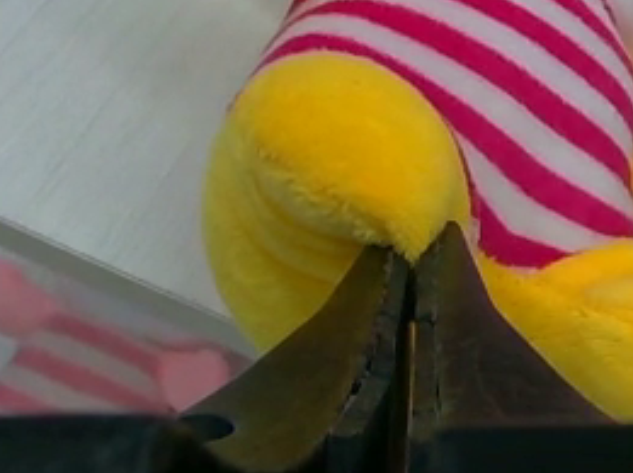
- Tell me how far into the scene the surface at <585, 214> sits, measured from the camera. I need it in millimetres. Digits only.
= 155
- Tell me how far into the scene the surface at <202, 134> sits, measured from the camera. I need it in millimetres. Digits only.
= 235
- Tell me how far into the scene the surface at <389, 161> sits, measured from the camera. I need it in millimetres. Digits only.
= 135
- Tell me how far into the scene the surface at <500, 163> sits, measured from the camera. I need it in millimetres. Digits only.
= 151
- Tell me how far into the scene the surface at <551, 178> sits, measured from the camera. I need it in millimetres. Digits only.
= 154
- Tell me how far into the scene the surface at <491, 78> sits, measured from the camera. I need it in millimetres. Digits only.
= 155
